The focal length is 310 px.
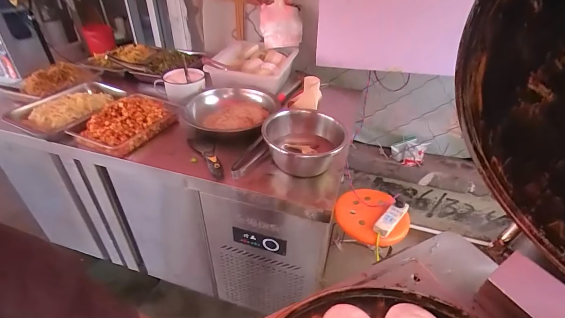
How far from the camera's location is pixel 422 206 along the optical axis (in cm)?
160.1

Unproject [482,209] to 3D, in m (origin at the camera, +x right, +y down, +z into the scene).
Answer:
(0.978, 0.245, 1.492)

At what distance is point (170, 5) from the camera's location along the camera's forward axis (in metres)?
2.177

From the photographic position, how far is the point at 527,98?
39.5cm

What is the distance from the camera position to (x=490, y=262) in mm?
711

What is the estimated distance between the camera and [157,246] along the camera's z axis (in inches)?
41.16

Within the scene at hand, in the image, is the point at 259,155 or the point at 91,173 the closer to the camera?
the point at 259,155

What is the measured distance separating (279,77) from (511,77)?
748 mm

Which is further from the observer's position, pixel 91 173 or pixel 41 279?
pixel 91 173

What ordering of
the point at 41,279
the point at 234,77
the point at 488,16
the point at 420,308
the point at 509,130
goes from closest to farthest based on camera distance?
the point at 41,279 < the point at 488,16 < the point at 509,130 < the point at 420,308 < the point at 234,77

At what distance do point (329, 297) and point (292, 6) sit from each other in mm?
1124

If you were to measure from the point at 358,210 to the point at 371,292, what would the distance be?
1.987ft

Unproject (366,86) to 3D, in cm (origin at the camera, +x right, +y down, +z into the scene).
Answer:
(35.7, -30.5, 129.2)

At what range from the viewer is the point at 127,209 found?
96.5 centimetres

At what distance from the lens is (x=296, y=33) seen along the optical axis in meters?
1.299

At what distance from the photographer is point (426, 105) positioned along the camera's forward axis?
1272 millimetres

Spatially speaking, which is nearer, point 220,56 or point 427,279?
point 427,279

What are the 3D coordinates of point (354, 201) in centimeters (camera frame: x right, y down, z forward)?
(29.0, 17.0, 123.6)

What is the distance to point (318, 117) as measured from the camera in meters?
0.859

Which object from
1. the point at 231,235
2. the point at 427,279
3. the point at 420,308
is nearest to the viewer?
the point at 420,308

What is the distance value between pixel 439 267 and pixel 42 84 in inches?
50.87

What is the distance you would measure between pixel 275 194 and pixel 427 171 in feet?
3.215

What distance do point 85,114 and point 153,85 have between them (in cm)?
27.3
